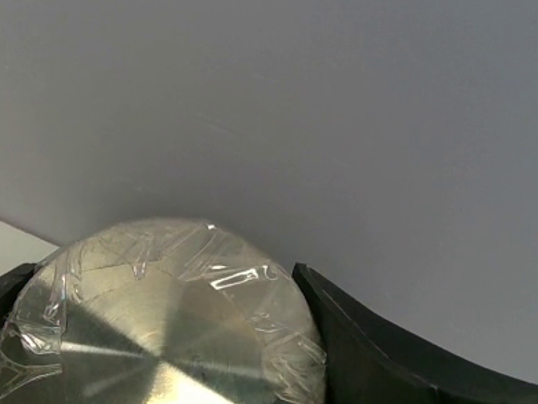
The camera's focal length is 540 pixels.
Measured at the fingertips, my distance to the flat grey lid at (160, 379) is 5.0 cm.
